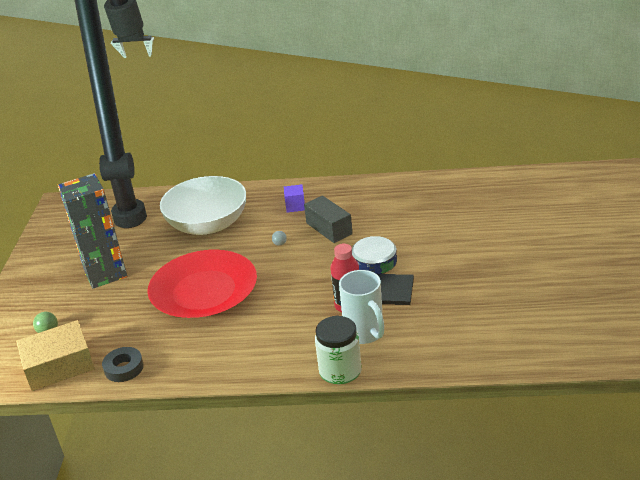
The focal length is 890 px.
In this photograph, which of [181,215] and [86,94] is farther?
[86,94]

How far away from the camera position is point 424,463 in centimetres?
242.9

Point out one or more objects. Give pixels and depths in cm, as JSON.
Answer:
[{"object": "can", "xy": [375, 254], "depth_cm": 166.4}, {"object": "tile", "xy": [396, 288], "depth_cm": 161.7}]

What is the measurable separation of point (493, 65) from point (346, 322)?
306.1 cm

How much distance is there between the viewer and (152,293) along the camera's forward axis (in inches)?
65.14

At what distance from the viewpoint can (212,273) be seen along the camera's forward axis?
5.625 ft

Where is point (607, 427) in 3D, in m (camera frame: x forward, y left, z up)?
(2.473, -0.797, -0.520)

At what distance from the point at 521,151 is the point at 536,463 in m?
1.665

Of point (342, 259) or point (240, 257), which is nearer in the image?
point (342, 259)

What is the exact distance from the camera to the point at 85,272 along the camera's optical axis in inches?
68.69

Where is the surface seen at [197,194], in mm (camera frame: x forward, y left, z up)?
(1912, 262, 97)

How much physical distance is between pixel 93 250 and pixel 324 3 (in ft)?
10.133

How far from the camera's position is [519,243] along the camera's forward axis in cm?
170.9

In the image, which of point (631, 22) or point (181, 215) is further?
point (631, 22)

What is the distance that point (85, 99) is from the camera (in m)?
4.536

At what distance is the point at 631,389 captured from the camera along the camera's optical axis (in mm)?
1405

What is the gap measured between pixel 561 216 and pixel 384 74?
2.798m

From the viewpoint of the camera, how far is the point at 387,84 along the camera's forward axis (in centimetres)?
435.7
